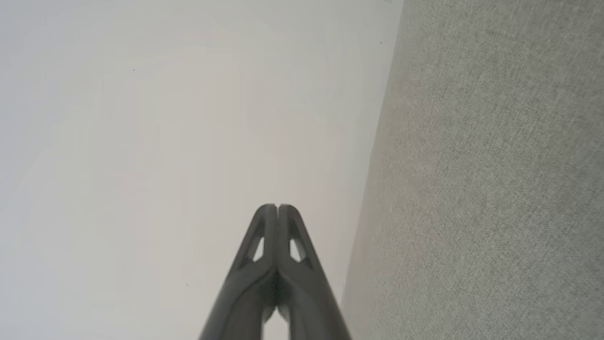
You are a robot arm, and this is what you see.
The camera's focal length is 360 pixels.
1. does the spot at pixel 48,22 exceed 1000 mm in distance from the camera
no
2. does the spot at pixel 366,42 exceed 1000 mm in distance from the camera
no
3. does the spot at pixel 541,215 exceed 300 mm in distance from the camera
no
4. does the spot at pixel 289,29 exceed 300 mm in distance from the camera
yes
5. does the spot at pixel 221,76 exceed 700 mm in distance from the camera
no
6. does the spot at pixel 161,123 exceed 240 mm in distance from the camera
yes
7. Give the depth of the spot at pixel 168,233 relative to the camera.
The spot at pixel 168,233 sits about 637 mm away.
